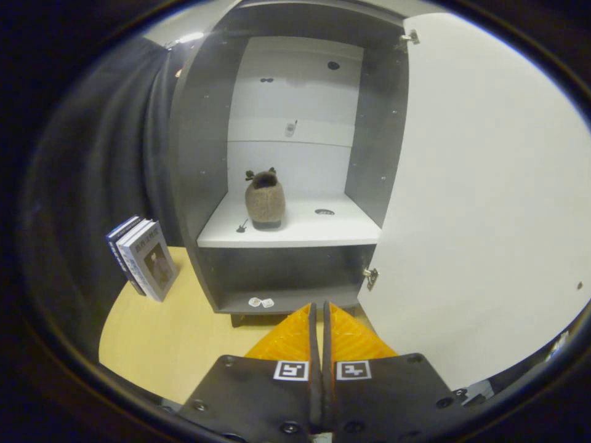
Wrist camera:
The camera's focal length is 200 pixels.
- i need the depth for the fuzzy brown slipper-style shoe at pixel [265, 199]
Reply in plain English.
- Close to 314 mm.
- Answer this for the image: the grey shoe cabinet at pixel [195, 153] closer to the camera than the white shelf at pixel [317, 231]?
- Yep.
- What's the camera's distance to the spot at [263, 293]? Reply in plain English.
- 417 mm or so.
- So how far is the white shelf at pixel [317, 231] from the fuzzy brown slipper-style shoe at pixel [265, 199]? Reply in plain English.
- Straight line: 109 mm.
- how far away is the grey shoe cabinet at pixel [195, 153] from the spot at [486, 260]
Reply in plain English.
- That's roughly 413 mm.
